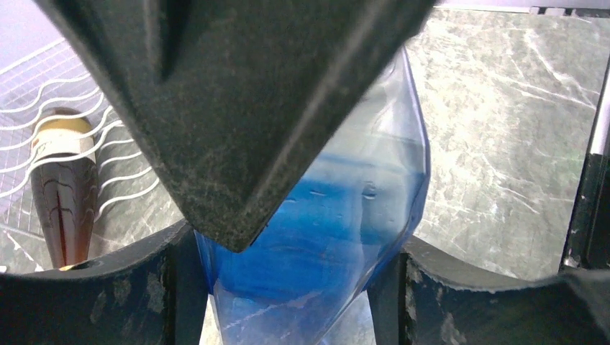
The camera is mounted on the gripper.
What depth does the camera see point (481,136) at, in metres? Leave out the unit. 0.340
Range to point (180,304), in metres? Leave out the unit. 0.096
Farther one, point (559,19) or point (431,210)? point (559,19)
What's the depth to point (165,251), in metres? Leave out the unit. 0.088
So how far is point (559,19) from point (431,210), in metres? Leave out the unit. 0.316
